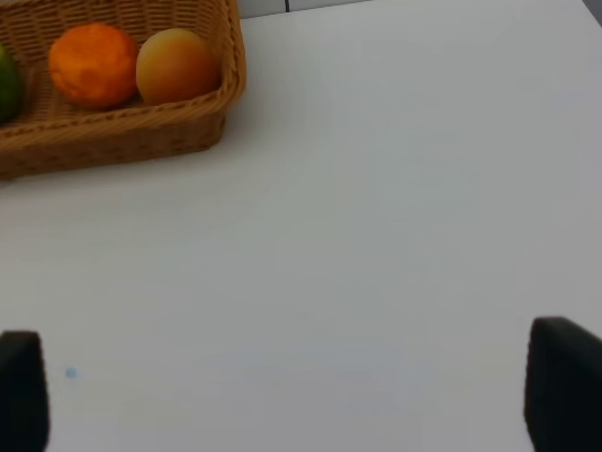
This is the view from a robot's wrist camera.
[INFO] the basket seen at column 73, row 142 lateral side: left
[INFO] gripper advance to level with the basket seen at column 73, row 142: 38.5 centimeters
